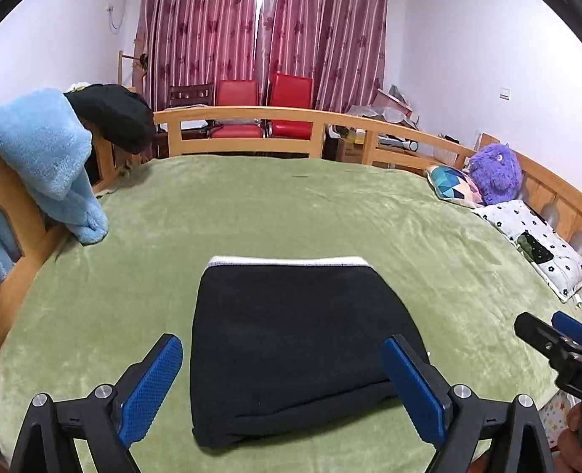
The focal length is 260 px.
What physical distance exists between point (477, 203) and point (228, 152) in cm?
127.3

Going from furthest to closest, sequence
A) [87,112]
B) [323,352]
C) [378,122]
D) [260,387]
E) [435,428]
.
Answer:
[378,122] > [87,112] > [323,352] > [260,387] > [435,428]

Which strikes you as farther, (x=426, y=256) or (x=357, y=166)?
(x=357, y=166)

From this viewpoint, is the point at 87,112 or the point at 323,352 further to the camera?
the point at 87,112

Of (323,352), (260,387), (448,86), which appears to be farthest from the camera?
(448,86)

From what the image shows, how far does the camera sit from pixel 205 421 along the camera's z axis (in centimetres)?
22.1

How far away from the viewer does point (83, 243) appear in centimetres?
53.2

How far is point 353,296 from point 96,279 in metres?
0.524

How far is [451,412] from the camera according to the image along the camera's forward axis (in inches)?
2.28

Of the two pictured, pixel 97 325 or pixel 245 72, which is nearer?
pixel 97 325

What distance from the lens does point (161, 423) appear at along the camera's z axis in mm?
235

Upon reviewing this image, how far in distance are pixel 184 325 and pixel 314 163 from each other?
0.958 m

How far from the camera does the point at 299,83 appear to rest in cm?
205.6

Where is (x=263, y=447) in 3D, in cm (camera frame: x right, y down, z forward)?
(-3.2, 25.2, 23.4)

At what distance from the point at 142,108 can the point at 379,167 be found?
1144 millimetres

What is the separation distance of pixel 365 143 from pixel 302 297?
1063mm

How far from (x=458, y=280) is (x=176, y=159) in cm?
117.8

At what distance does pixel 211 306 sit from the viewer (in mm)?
356

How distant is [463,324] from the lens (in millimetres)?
439

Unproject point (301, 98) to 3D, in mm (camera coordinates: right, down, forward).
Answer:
(96, -1241, 2093)

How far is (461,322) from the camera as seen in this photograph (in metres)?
0.444

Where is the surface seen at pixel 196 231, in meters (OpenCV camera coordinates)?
(-0.242, -0.017, 0.635)

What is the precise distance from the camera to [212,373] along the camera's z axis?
0.273 m
